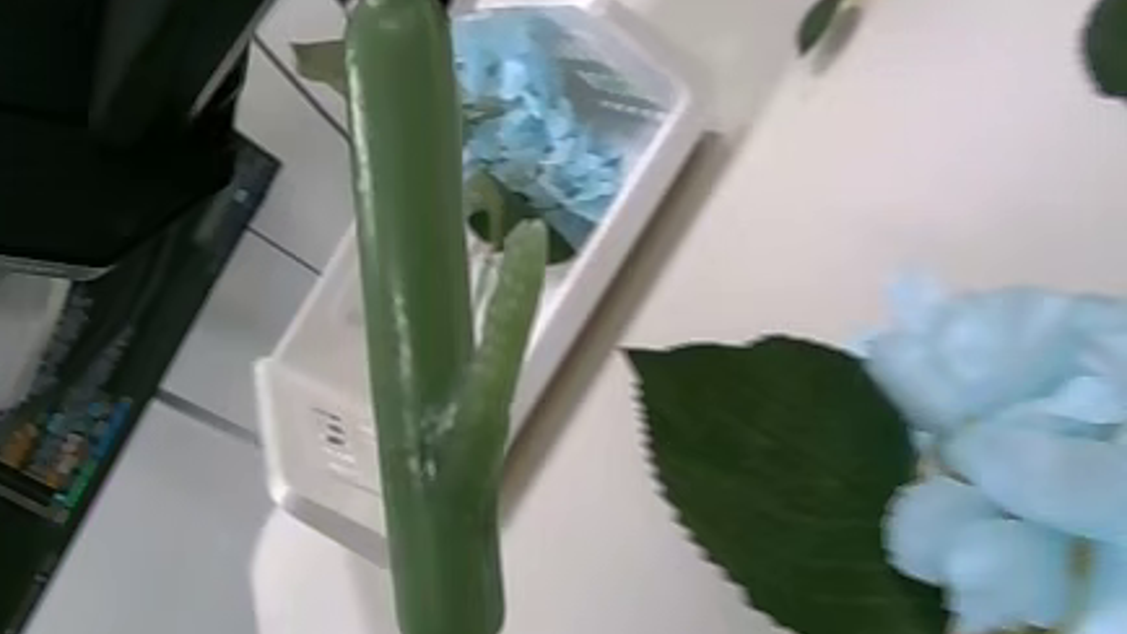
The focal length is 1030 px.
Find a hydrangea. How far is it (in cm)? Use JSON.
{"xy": [1024, 422], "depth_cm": 22.7}
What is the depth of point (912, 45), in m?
0.51
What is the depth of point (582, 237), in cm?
67.7
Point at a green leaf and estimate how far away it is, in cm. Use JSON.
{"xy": [795, 474], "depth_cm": 26.8}
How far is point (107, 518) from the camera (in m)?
2.35
